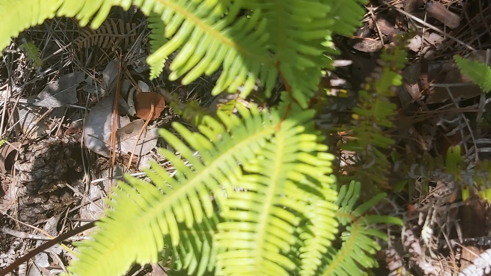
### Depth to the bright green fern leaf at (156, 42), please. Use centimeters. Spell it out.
forty-four centimetres

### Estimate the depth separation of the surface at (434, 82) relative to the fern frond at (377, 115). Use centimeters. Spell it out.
seven centimetres

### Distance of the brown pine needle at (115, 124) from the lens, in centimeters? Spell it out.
fifty-four centimetres

